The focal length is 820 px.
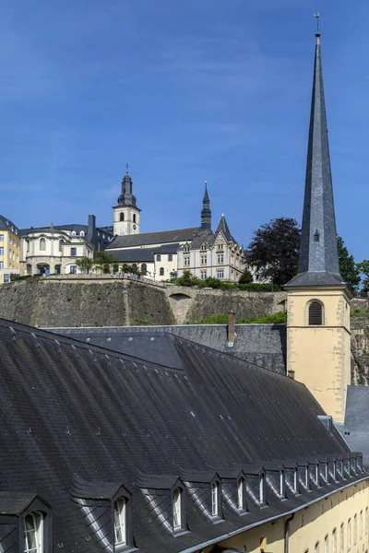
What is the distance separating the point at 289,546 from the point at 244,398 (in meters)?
6.19

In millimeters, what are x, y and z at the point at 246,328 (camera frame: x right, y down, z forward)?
(4162, 3484, 54938)

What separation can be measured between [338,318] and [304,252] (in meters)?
4.64

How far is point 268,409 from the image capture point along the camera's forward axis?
29.3m

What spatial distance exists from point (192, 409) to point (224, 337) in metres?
33.8

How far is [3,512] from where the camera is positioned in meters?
9.66

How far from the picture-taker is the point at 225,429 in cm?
2270

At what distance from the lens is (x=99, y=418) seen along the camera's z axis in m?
15.4

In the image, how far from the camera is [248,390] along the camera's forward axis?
29.3m

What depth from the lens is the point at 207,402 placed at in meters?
23.5

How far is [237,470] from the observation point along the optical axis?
59.6 feet

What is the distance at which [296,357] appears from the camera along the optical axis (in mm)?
48688

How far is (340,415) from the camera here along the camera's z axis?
153 ft

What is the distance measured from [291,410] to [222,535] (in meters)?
19.1

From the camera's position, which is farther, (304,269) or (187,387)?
(304,269)

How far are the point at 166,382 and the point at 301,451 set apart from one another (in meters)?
9.05

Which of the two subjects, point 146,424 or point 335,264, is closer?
point 146,424

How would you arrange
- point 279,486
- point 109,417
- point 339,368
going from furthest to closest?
point 339,368, point 279,486, point 109,417

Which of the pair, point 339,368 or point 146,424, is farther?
point 339,368

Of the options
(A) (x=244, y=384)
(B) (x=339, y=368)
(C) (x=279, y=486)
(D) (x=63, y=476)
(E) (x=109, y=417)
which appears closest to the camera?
(D) (x=63, y=476)

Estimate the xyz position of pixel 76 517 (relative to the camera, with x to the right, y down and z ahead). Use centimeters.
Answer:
(-155, 346, 1178)

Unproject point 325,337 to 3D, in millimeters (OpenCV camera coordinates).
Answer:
(8280, 3610, 48375)

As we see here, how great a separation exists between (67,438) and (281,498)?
9.74 meters
